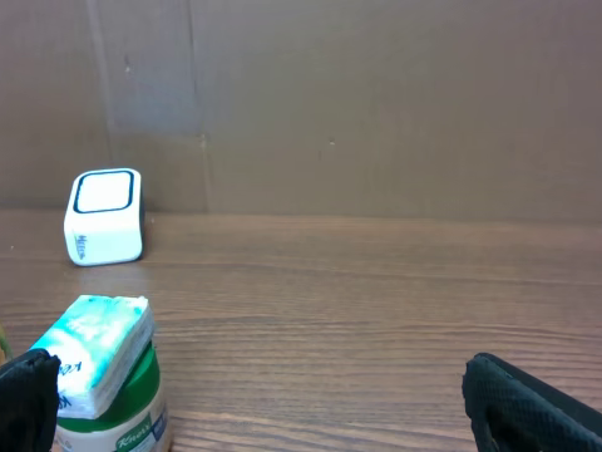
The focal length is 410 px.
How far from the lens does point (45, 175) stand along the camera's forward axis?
0.64 m

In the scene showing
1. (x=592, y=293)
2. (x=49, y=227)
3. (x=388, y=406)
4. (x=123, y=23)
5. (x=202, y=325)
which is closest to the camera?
(x=388, y=406)

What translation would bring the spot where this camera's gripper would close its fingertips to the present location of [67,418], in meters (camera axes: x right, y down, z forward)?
(-0.111, 0.063, 0.101)

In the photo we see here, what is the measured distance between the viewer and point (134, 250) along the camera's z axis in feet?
1.62

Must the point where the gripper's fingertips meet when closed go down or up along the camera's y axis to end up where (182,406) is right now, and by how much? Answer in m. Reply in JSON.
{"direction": "down", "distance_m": 0.105}

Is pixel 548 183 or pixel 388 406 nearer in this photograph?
pixel 388 406

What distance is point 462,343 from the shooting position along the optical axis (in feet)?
1.25

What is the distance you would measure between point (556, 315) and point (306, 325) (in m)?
0.25

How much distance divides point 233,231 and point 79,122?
11.66 inches

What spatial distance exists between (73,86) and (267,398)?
1.740ft

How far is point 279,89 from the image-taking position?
1.843 ft

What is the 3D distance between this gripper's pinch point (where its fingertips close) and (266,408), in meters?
0.24

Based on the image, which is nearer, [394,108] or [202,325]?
[202,325]

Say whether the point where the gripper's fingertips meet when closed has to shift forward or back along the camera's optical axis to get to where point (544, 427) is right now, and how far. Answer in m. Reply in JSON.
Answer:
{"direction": "back", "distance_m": 0.020}

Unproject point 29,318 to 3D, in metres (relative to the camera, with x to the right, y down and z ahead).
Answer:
(-0.280, 0.095, 0.396)

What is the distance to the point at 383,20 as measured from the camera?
0.52 metres

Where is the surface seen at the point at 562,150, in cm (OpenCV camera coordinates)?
(35.3, -10.3, 57.5)

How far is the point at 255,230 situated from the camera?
0.59 meters

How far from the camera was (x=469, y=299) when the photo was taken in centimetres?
44.3

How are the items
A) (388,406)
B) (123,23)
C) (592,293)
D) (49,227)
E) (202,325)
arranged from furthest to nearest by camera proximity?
(49,227) > (123,23) > (592,293) > (202,325) > (388,406)

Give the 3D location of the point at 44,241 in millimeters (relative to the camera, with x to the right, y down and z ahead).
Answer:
(-366, 22, 552)

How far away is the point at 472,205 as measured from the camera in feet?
2.03

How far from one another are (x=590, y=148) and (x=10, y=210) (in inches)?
34.91

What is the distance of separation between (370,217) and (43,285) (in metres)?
0.45

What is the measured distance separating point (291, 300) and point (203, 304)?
0.09 m

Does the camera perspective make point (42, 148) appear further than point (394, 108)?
Yes

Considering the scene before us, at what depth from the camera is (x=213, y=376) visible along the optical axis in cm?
33.7
